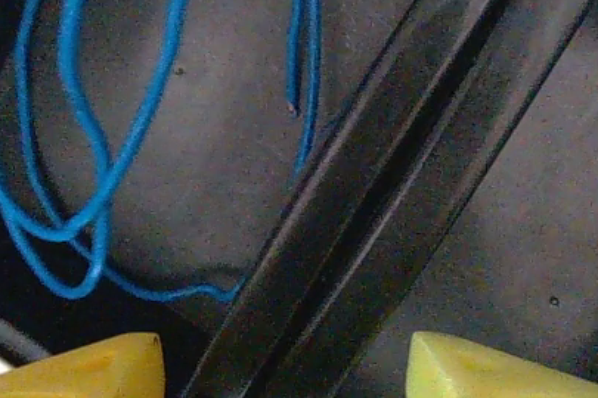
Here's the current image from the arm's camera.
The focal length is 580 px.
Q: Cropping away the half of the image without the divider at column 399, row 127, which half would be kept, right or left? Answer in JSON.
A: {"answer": "right"}
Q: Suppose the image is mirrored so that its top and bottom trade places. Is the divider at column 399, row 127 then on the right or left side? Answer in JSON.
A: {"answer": "right"}
